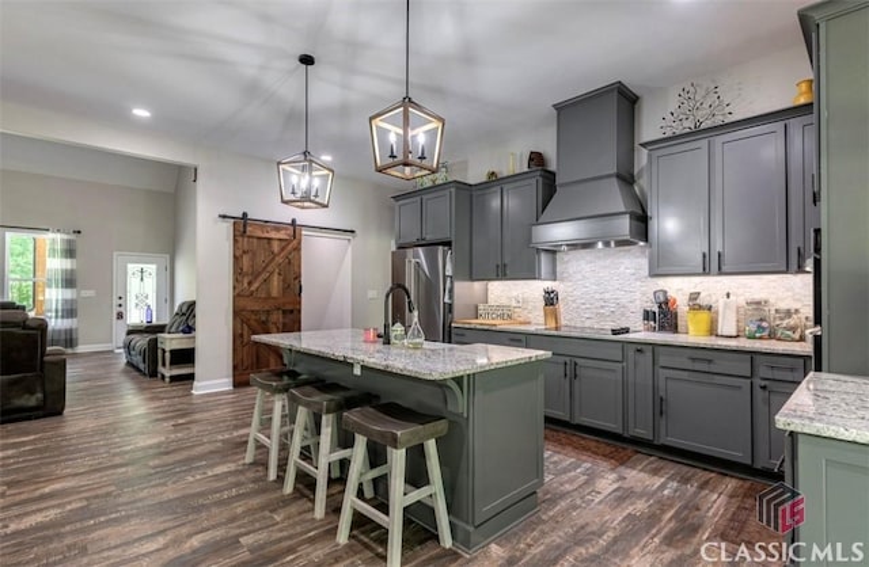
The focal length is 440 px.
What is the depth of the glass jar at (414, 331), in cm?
260.4
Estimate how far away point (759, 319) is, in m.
3.24
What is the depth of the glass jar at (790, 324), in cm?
309.8
